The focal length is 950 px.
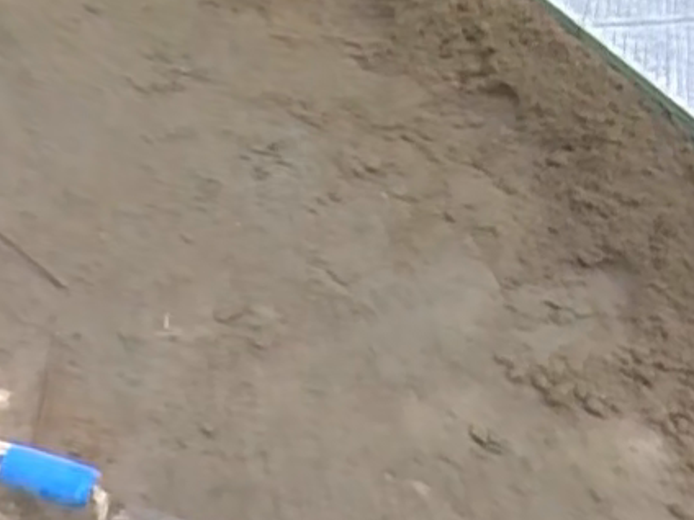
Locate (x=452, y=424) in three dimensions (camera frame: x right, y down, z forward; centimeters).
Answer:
(10.0, 15.7, 90.5)

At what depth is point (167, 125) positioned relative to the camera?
4.032 ft

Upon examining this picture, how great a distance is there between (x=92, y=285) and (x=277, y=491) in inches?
12.52

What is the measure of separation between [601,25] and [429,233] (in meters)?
0.436

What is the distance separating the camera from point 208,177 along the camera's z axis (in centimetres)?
117.1

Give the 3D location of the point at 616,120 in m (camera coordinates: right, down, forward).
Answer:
(0.341, -0.177, 1.182)

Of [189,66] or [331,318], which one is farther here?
[189,66]

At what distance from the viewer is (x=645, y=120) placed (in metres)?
1.166

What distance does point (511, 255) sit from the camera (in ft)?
3.684

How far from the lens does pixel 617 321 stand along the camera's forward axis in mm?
1014

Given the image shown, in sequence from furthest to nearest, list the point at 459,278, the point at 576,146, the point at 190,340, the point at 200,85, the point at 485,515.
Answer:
1. the point at 200,85
2. the point at 576,146
3. the point at 459,278
4. the point at 190,340
5. the point at 485,515

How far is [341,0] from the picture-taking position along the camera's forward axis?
150.9 cm

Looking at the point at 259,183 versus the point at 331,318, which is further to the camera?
the point at 259,183

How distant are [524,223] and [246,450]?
1.546 feet

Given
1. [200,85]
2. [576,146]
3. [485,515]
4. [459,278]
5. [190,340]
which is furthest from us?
[200,85]

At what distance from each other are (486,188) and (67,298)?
51.7cm

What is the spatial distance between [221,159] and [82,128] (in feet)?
0.566

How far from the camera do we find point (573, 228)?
3.714 feet

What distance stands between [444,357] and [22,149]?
1.825 ft

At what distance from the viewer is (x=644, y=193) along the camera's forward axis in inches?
44.16

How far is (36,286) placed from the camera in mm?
994

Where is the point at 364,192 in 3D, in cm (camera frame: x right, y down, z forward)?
(2.1, -8.4, 117.6)

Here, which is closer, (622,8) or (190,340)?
(190,340)
